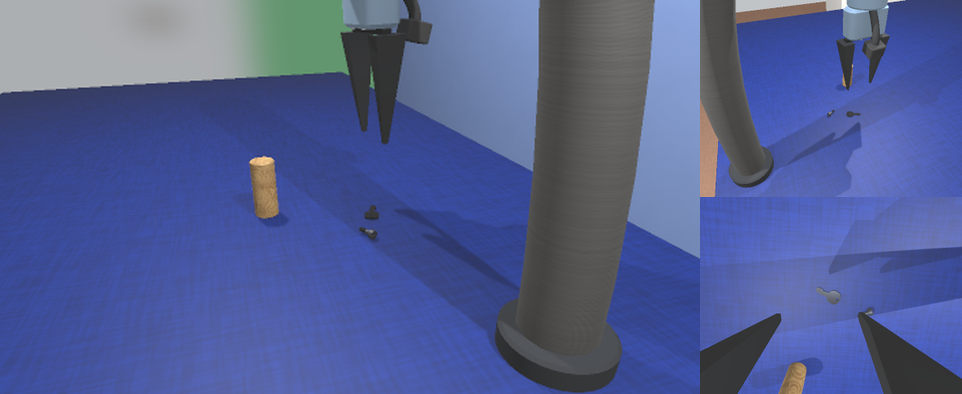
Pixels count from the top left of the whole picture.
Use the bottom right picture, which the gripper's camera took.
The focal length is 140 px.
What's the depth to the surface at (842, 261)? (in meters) 0.206 m.
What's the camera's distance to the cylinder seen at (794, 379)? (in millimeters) 206 mm.
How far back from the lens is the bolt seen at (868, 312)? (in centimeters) 21.5 cm.
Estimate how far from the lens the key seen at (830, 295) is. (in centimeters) 21.4 cm.
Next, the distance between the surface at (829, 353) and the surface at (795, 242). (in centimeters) 17.9 cm.
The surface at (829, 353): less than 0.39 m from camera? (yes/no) Yes.
